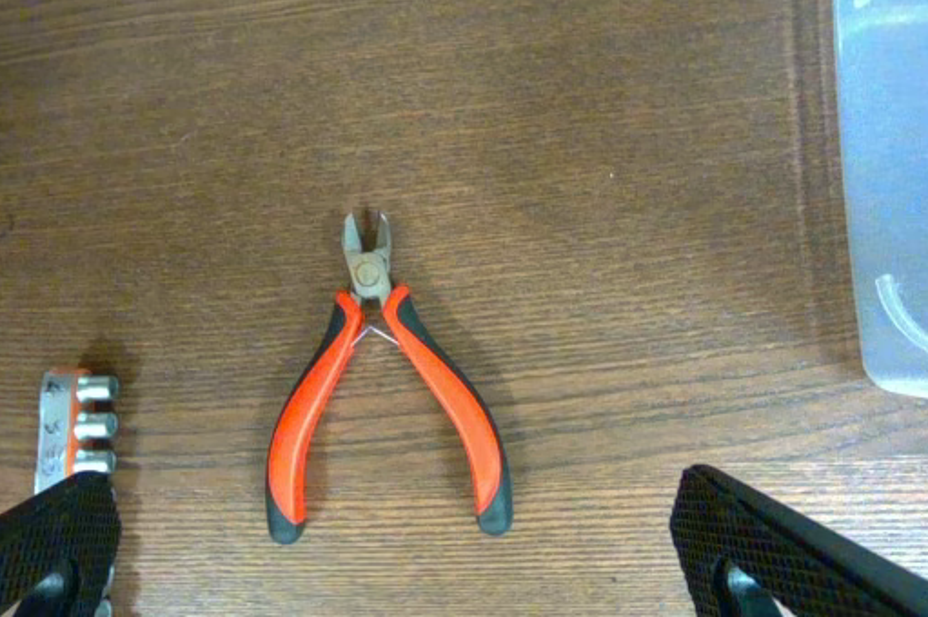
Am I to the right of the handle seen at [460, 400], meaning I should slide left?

No.

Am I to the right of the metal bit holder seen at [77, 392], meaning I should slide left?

Yes.

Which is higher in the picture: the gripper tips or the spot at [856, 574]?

The gripper tips.

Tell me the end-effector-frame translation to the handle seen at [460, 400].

Right: 1.9 cm, down: 3.7 cm, forward: 7.7 cm.

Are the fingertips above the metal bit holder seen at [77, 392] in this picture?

No.

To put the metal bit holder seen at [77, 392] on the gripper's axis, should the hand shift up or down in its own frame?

Down.

